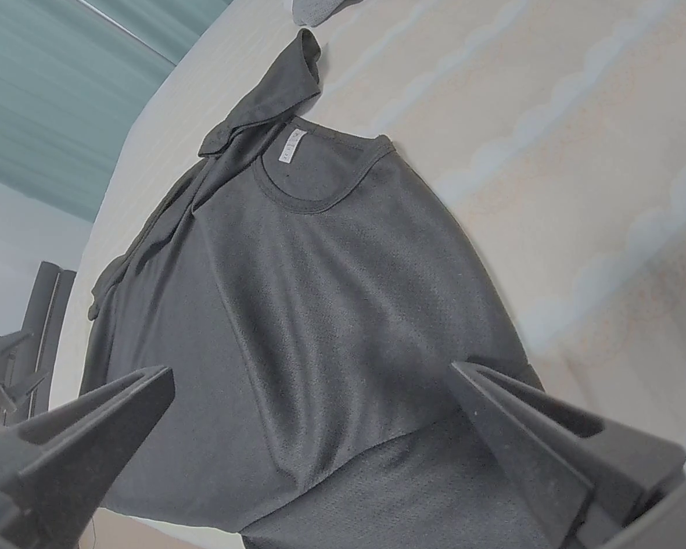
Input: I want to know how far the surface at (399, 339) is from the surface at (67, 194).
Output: 2667mm.
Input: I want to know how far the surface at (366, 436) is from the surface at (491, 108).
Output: 177mm.
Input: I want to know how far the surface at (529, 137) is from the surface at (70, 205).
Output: 2799mm.
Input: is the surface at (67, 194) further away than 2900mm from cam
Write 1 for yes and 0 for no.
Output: 0
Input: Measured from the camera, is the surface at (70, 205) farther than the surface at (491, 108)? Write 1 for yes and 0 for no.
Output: 1
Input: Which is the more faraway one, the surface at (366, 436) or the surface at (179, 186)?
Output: The surface at (179, 186).
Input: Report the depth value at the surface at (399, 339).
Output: 138mm.
